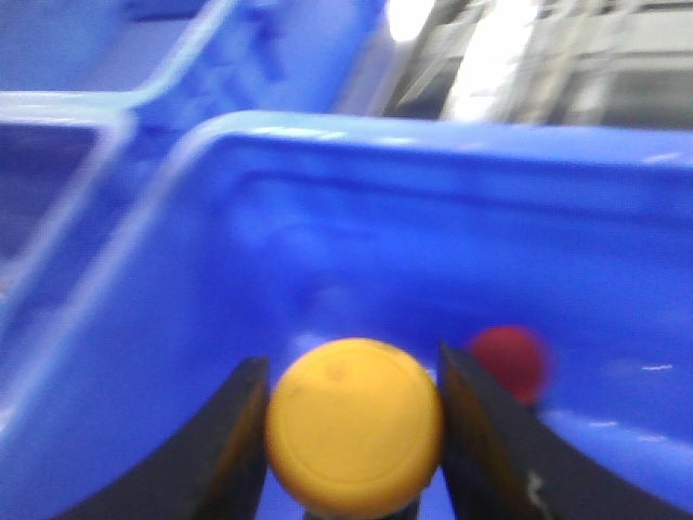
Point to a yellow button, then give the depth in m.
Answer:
[354, 427], 0.096 m

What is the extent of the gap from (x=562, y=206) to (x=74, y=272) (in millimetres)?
225

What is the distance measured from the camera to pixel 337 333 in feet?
1.116

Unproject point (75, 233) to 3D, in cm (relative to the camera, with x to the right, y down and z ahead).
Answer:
(-13.4, -0.7, 26.1)

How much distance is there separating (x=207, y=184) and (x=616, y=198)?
0.175m

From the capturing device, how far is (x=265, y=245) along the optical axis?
0.985ft

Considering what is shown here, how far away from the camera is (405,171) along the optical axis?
0.210 m

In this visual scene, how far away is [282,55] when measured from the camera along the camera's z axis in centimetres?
38.4

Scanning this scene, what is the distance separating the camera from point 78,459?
0.219 m

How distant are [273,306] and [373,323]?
6.4 centimetres

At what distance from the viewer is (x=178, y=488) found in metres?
0.069

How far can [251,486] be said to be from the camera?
0.094 m

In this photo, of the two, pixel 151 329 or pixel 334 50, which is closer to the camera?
pixel 151 329

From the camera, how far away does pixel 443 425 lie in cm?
10.3

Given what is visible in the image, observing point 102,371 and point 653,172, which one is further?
point 102,371

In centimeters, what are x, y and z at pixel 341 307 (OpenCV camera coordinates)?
(-0.6, 3.8, 34.9)

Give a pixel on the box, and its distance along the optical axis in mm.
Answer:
(325, 216), 267 mm

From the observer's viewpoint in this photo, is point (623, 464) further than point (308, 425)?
Yes

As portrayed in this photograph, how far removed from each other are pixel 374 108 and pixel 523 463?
38.8 cm
